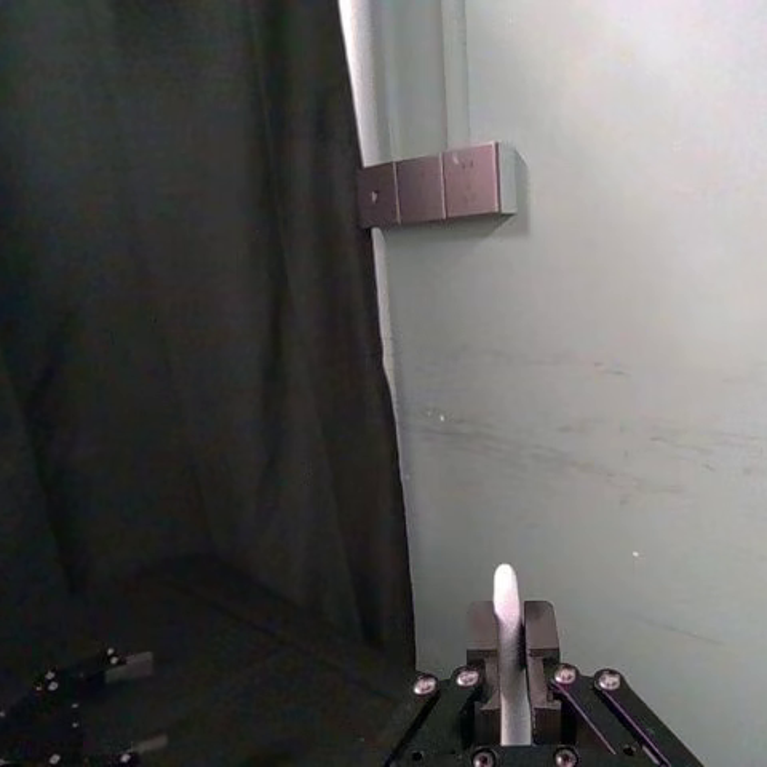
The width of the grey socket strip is 8.3 cm.
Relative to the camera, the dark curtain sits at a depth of 87.1 cm.
